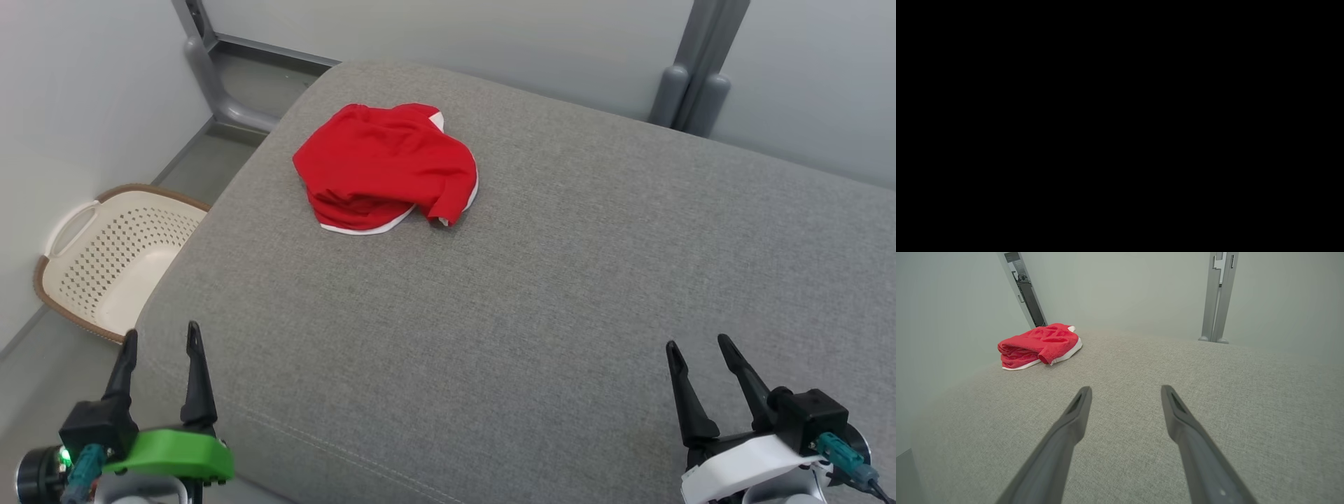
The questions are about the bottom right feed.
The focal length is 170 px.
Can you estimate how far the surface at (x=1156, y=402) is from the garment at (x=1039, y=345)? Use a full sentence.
A straight line from the garment at (x=1039, y=345) to the surface at (x=1156, y=402) would be 27.9 cm long.
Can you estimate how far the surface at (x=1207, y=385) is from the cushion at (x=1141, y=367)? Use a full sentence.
A straight line from the cushion at (x=1141, y=367) to the surface at (x=1207, y=385) would be 10.9 cm long.
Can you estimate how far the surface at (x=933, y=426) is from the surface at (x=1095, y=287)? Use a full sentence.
A straight line from the surface at (x=1095, y=287) to the surface at (x=933, y=426) would be 75.9 cm long.
